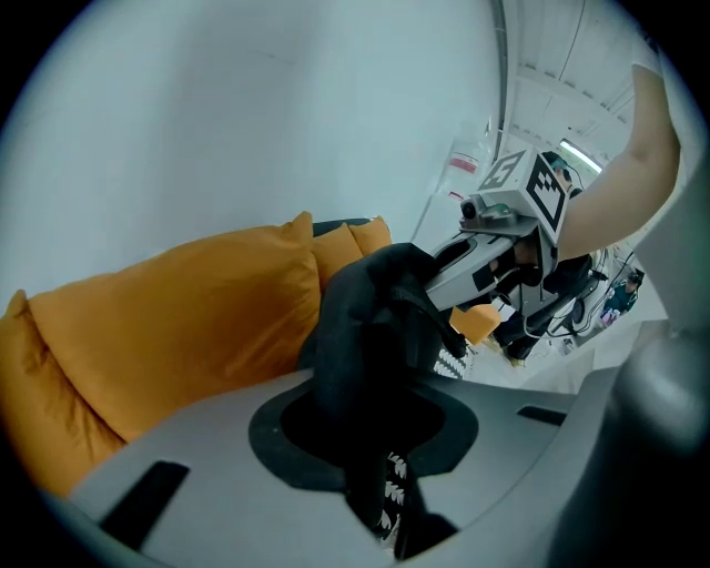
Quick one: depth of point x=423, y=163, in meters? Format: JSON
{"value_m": 0.741}

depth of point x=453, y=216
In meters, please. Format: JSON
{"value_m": 1.009}

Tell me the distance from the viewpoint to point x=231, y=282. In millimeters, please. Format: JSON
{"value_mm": 193}

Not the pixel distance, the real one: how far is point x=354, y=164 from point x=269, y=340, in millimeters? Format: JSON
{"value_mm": 519}

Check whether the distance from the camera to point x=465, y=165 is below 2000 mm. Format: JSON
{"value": true}

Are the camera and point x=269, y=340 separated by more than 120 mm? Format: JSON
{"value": true}

